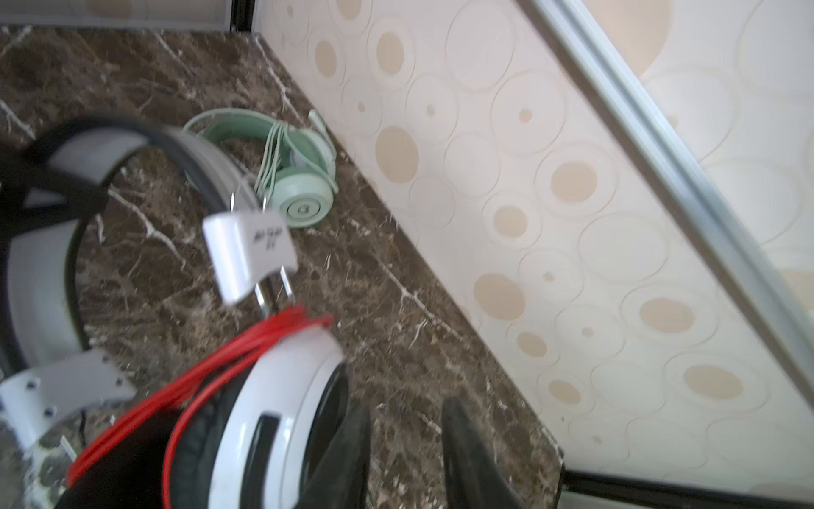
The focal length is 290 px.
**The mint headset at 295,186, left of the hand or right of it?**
left

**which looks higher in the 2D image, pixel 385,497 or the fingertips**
the fingertips

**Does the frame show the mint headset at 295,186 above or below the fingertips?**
above

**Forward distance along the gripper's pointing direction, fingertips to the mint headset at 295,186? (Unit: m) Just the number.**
0.350

